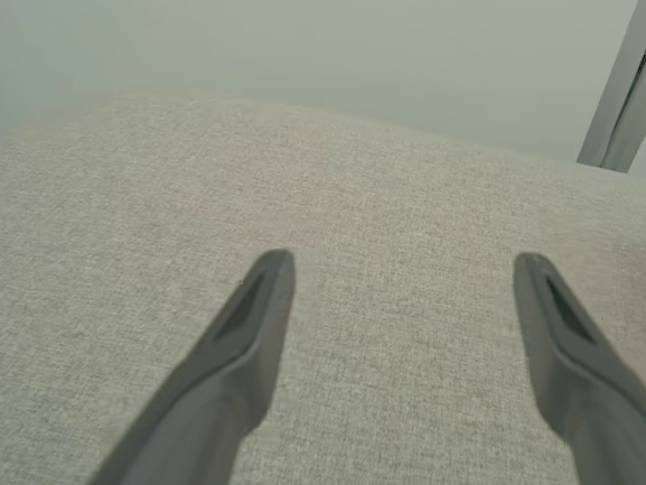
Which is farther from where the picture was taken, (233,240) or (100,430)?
(233,240)

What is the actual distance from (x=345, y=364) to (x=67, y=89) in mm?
802

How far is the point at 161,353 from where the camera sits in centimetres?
23.4

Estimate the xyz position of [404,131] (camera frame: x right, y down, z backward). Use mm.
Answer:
(68, -92, -447)

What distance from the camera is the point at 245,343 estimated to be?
0.08 m

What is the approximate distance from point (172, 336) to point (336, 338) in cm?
7.0

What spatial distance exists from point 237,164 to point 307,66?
438 millimetres

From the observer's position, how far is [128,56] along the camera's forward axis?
81.6cm

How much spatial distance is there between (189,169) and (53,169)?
8.1 centimetres

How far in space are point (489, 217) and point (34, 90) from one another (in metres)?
0.81

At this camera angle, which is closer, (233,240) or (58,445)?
(58,445)

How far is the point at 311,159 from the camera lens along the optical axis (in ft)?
1.24

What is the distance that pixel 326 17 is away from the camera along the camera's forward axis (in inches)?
28.12

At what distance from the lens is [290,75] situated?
77.1 cm

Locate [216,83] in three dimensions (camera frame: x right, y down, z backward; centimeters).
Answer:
(-15.1, -22.9, -80.2)

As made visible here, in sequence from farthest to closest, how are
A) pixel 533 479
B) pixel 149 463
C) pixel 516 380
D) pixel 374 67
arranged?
pixel 374 67 > pixel 516 380 > pixel 533 479 > pixel 149 463

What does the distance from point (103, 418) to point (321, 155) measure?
0.23m

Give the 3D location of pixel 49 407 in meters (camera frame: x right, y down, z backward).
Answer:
(-0.101, 0.061, -0.213)

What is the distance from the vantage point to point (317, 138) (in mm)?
411

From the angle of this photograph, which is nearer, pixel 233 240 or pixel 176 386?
pixel 176 386

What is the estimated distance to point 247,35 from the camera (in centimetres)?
75.3

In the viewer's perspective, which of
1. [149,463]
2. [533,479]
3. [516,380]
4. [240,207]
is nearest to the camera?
[149,463]

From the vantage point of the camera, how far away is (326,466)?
19.8cm
